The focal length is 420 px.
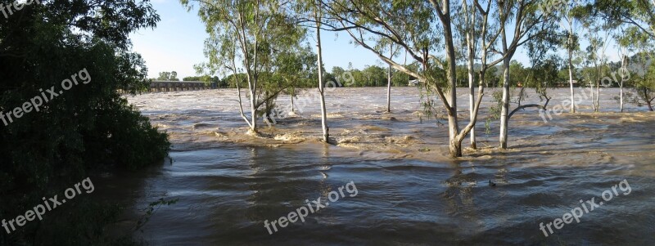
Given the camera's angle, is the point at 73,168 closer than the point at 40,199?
No

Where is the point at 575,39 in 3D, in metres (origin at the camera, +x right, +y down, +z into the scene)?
(9.26, -3.11, 15.73)

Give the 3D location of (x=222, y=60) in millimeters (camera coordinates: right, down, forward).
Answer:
(-5107, -3061, 20484)

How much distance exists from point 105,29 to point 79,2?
1.32 metres

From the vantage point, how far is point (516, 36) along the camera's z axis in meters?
14.5

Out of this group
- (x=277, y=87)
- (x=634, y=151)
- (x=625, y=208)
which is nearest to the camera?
(x=625, y=208)

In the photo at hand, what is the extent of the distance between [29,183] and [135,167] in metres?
5.77

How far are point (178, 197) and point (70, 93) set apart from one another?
4680 mm

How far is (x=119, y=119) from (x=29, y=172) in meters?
5.98

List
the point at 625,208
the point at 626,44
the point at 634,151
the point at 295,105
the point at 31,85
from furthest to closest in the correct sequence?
the point at 295,105 → the point at 626,44 → the point at 634,151 → the point at 625,208 → the point at 31,85

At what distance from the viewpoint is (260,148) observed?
1777 cm

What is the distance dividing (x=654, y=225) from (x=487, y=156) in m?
7.19

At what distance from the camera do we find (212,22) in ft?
63.2

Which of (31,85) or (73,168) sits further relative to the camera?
(73,168)

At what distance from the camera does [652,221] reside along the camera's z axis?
26.6 ft

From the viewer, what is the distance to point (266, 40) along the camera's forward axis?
65.4 ft

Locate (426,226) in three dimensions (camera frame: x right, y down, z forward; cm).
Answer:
(187, 197, 800)

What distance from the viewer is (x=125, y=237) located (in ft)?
19.7

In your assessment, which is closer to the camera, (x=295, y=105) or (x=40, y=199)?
(x=40, y=199)

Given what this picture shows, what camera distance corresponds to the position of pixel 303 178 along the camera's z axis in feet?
39.7

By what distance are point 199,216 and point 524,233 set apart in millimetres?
6254

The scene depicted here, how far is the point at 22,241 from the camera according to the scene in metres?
5.17

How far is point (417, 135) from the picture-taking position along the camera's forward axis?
2172 centimetres
